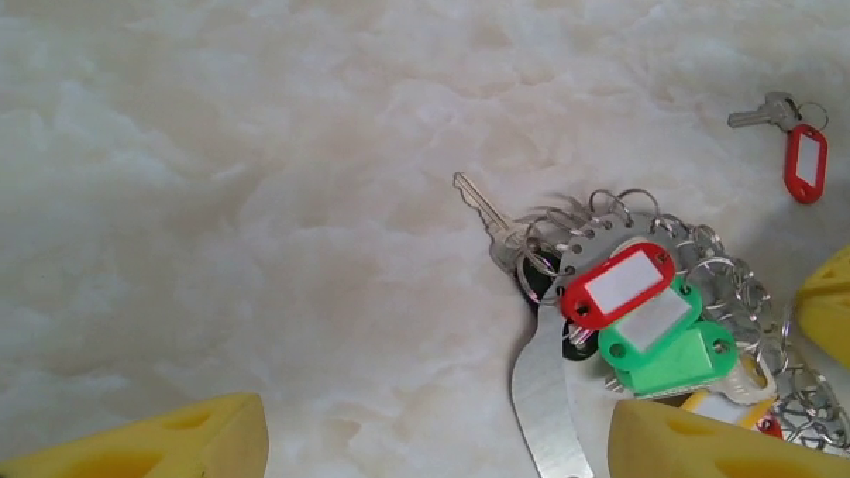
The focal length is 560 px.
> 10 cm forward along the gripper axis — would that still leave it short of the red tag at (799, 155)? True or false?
True.
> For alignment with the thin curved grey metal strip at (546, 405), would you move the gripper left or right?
Right.
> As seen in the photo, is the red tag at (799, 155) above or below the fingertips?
Above.
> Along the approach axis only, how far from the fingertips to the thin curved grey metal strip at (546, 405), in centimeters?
9.6 cm.
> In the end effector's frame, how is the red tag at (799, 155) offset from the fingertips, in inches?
7.7 in to the right, then 1.0 in down, then 8.5 in forward.
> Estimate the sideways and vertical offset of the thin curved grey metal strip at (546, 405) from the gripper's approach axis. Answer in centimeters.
4.3 cm to the right, then 9.0 cm down.
